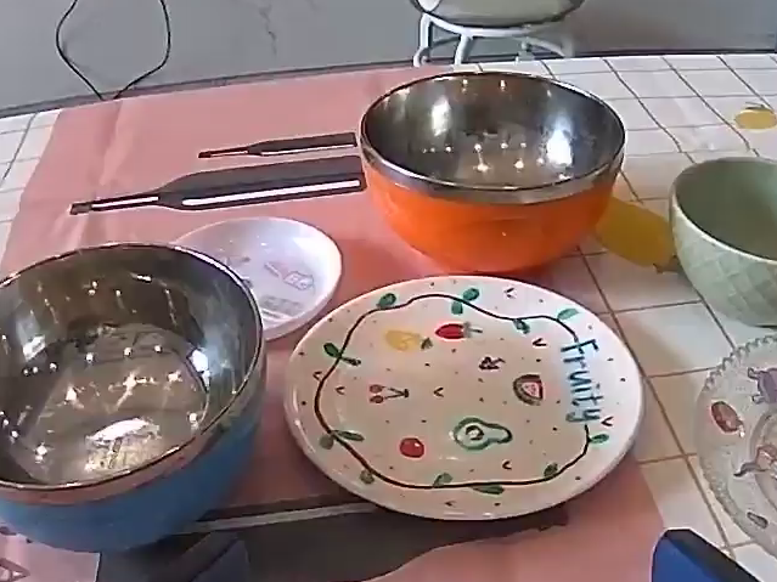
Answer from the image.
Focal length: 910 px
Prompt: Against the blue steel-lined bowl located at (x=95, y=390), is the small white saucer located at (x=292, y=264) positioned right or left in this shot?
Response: Right.

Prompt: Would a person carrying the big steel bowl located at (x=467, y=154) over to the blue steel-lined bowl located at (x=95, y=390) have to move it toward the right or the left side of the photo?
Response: Left.

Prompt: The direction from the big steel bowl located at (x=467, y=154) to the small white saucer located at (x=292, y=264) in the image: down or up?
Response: Down.

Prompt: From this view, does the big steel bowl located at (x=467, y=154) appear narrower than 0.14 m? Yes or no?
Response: Yes.

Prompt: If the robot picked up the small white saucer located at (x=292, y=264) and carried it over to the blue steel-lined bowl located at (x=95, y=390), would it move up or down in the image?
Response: Down.

